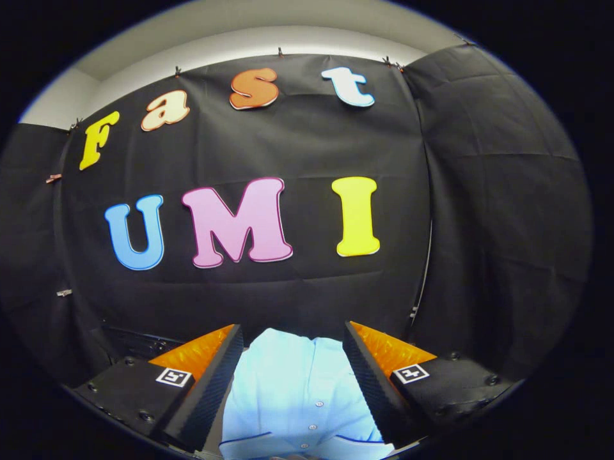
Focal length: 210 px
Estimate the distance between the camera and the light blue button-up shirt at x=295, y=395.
21.4 centimetres.
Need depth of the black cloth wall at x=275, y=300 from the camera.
68.4 centimetres.
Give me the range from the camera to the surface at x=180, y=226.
63.6 centimetres.
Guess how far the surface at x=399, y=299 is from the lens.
74.1 centimetres.
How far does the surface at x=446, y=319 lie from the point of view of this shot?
60.3 centimetres.
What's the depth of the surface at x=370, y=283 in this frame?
71.9 centimetres.
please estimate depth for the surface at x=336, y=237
69.6 centimetres.
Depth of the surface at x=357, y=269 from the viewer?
71.0 centimetres.
